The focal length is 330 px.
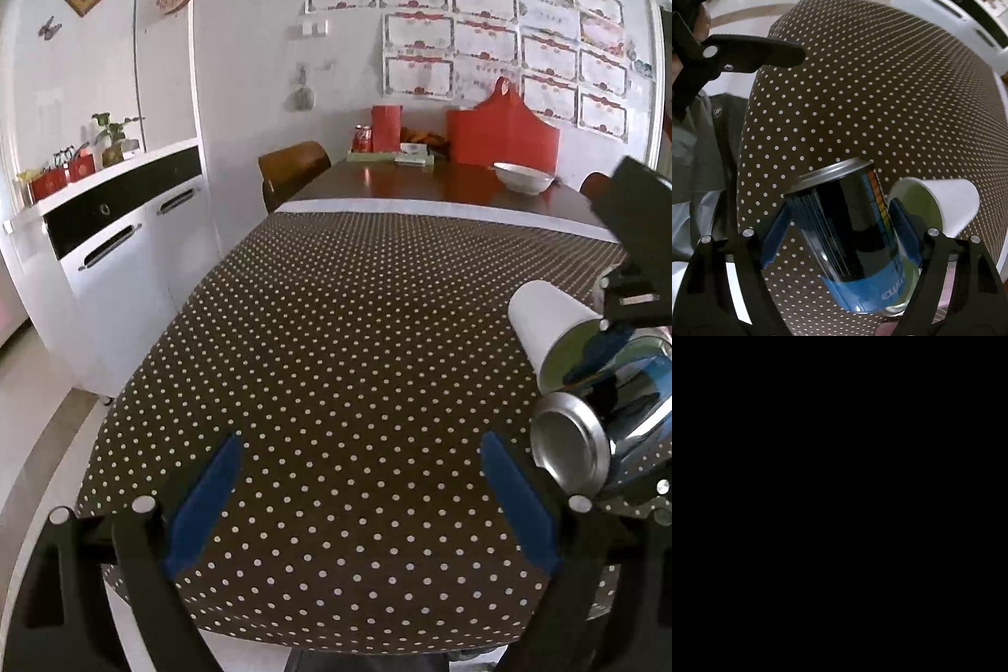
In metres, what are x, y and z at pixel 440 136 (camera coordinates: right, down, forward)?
(0.405, -0.806, 1.106)

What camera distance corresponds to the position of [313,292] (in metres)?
0.335

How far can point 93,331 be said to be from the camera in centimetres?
87.1

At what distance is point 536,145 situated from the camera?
34.13 inches

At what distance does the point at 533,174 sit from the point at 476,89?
0.547m

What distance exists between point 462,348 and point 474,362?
1.9cm

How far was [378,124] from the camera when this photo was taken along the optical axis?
101.3 centimetres

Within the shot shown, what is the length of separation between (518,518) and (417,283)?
0.291 metres

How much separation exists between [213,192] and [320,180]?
916 millimetres

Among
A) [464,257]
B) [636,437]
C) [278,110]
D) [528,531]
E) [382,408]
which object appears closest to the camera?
[528,531]

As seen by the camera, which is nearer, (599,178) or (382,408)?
(382,408)

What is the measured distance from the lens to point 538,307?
215 millimetres

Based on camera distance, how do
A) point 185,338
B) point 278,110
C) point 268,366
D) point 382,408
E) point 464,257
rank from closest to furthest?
1. point 382,408
2. point 268,366
3. point 185,338
4. point 464,257
5. point 278,110

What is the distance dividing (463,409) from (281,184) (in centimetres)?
77.5

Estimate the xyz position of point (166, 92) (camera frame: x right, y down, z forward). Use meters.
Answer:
(-0.821, -1.145, 1.091)

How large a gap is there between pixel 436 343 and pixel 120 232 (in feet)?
3.677

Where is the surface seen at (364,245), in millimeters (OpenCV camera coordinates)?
(37, -117, 421)

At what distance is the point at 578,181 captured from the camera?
3.419 feet

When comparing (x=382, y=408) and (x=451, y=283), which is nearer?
(x=382, y=408)

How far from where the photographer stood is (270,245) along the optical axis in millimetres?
440

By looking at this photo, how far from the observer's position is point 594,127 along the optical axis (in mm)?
871

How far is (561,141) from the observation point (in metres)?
0.964

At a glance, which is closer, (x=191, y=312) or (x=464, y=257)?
(x=191, y=312)
